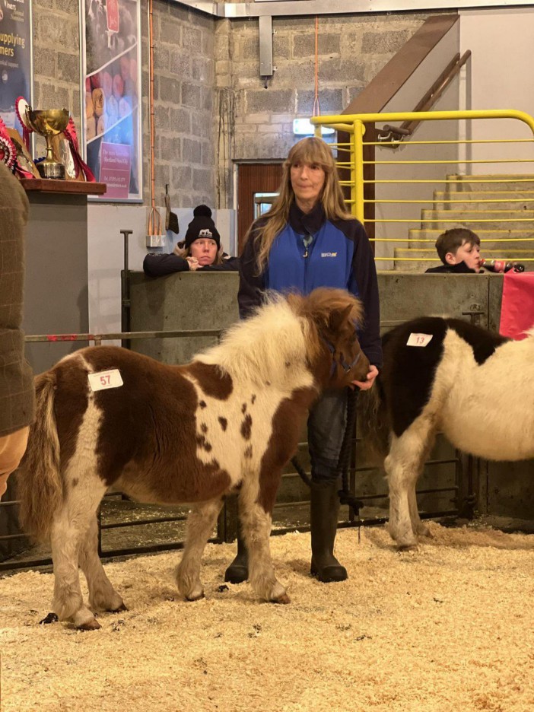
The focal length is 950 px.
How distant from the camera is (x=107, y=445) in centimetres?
355

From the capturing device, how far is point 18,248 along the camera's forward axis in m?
2.05

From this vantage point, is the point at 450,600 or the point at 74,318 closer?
the point at 450,600

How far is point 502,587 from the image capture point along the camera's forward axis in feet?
14.1

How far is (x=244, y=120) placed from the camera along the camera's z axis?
1084cm

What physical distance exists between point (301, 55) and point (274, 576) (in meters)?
7.94

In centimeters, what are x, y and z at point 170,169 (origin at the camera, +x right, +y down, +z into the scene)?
(-99, -192, 980)

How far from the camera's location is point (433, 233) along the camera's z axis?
8.56m

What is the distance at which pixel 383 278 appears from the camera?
5.85 m

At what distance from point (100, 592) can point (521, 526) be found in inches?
106

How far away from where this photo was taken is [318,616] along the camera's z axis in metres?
3.84

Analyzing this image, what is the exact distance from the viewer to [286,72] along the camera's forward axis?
35.2ft

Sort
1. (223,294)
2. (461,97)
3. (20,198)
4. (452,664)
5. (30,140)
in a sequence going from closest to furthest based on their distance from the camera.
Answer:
1. (20,198)
2. (452,664)
3. (223,294)
4. (30,140)
5. (461,97)

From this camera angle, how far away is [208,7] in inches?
412

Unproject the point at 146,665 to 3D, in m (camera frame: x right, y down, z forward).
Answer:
(-0.42, 1.07, 3.31)

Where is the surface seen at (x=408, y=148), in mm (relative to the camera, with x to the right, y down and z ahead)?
(1280, -1881, 8656)

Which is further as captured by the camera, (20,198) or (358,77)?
(358,77)

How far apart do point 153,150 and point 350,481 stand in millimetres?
4928

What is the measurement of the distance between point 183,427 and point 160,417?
0.33 feet

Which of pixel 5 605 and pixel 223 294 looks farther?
pixel 223 294

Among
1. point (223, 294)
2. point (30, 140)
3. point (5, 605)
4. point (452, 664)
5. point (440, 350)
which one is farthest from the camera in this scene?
point (30, 140)

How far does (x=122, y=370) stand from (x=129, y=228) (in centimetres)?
555

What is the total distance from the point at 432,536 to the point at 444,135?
5642 mm
